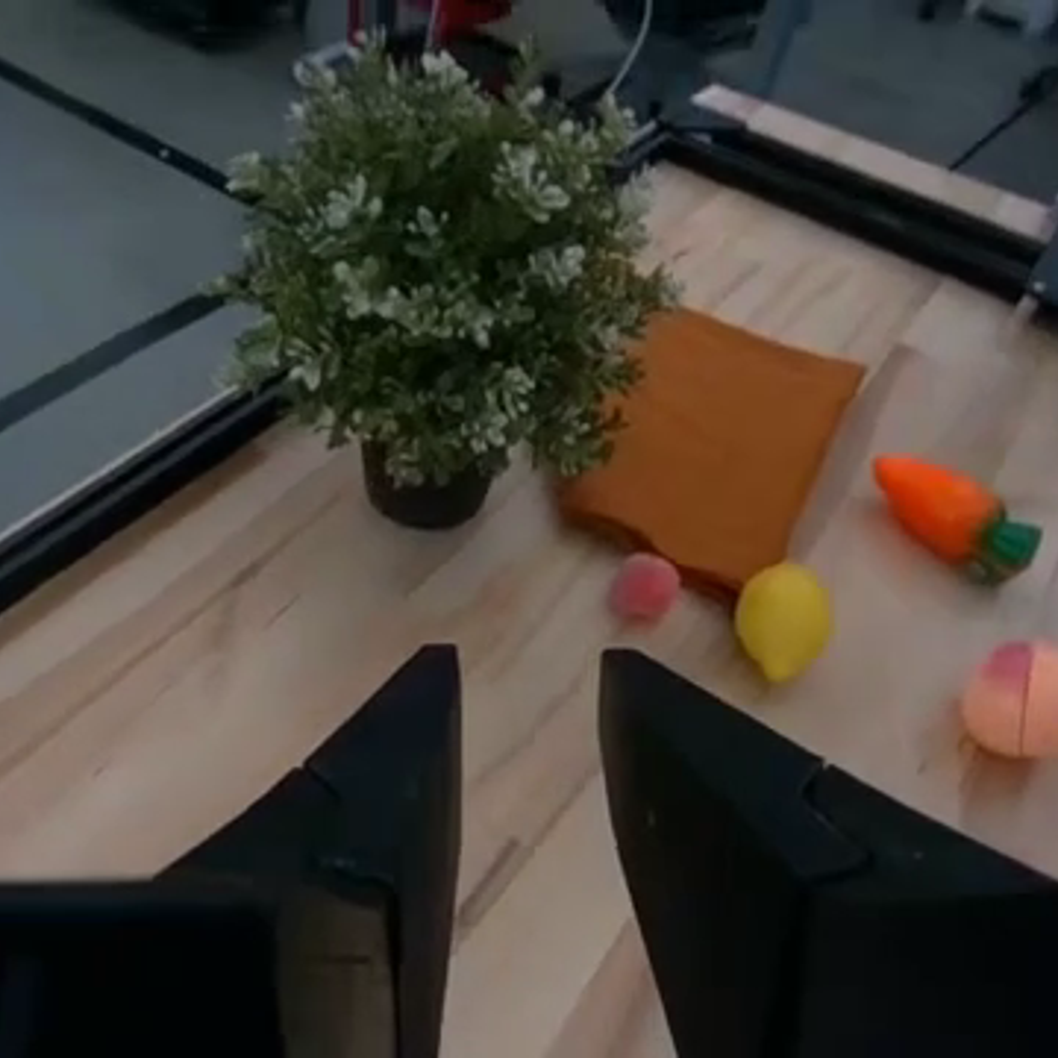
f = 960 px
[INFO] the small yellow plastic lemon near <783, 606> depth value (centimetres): 43.3
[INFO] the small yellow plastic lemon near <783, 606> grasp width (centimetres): 4.4
